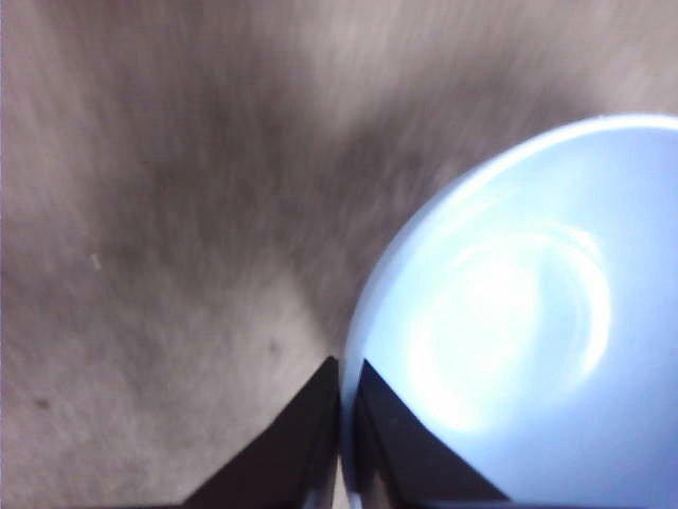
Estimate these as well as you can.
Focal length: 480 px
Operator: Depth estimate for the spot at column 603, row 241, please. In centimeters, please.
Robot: 16.0 centimeters
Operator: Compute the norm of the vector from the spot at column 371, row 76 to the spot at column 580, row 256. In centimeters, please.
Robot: 9.5 centimeters
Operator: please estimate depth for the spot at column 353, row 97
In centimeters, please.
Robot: 17.0 centimeters
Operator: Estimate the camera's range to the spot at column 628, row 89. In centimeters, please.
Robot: 19.1 centimeters
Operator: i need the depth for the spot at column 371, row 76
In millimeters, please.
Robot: 171 millimeters
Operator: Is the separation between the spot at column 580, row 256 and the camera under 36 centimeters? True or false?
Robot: true
